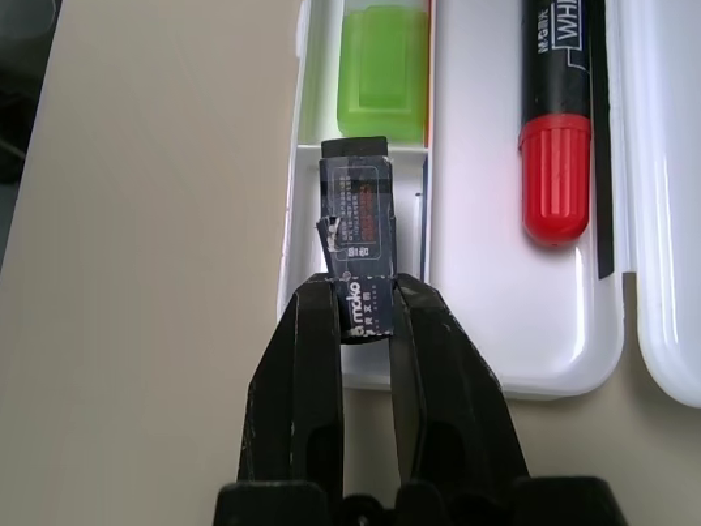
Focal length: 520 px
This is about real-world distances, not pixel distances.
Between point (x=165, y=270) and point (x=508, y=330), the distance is 9.8 centimeters.
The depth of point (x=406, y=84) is 14.6 centimeters.
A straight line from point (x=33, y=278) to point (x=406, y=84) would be 12.4 centimeters long.
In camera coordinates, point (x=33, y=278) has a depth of 14.9 centimeters.
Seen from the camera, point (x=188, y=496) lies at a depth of 13.7 centimeters.
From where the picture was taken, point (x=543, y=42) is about 14.3 centimeters away.
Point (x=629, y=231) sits 13.5 centimeters from the camera.
